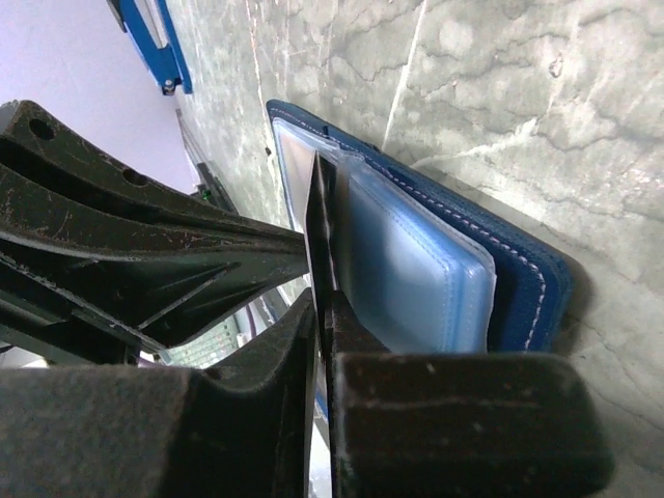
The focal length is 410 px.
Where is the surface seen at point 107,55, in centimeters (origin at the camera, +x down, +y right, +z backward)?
(-28.8, -35.1, -60.9)

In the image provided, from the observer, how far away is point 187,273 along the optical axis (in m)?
0.167

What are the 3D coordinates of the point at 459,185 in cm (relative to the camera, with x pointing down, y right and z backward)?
(-1.5, 2.8, -9.7)

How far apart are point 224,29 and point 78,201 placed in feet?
0.533

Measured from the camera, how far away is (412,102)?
0.340 feet

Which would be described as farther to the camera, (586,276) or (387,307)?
(387,307)

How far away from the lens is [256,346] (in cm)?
9.3

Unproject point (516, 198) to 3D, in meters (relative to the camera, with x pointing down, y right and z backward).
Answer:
(-0.010, 0.036, -0.082)

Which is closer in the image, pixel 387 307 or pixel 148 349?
pixel 387 307

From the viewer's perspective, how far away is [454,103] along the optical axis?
0.295 feet

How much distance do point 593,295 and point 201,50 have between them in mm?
359

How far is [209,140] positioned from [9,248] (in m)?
0.362

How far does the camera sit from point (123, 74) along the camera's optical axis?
0.633 m

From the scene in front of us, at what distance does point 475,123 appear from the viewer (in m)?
0.086

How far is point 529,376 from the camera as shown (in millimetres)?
36

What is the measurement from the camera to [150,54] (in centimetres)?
44.6

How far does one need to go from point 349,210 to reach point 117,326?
106mm

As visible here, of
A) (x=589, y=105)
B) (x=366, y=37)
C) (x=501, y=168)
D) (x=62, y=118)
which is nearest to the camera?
(x=589, y=105)

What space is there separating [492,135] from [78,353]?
166 mm

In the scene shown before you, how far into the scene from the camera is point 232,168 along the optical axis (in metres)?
0.378

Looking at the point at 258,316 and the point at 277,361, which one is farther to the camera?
the point at 258,316

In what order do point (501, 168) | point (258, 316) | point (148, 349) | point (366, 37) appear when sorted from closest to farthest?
point (501, 168) < point (366, 37) < point (148, 349) < point (258, 316)

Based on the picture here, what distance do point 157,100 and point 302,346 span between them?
2.302 feet
